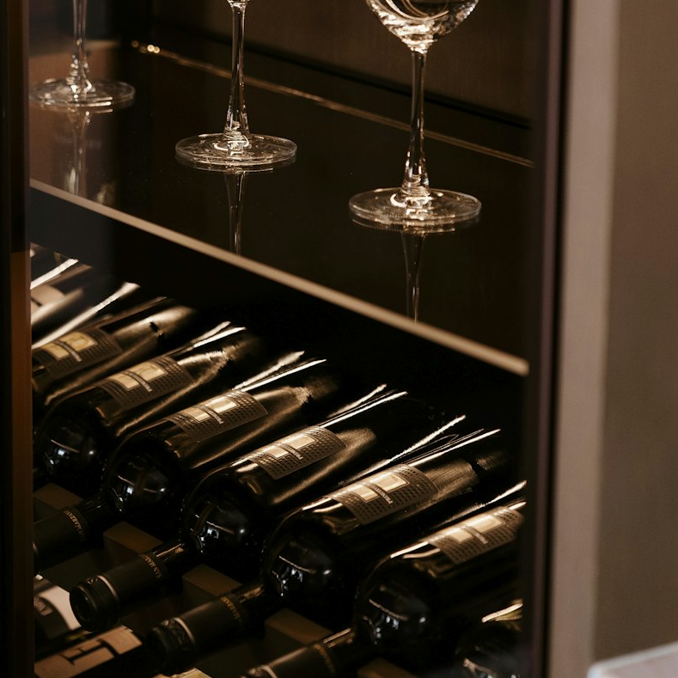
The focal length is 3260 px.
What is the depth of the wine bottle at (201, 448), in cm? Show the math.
Edge pixels: (112, 511), (324, 360)
Physical size ≈ 17.8 cm
Size in pixels = √((324 - 112)² + (511 - 360)²) = 260 px
Depth = focal length · physical size / size in pixels = 3260 · 17.8 / 260 = 223.2 cm
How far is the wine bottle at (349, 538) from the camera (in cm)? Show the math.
Edge pixels: (167, 673), (493, 431)
Physical size ≈ 26.2 cm
Size in pixels = √((493 - 167)² + (673 - 431)²) = 406 px
Depth = focal length · physical size / size in pixels = 3260 · 26.2 / 406 = 210.4 cm
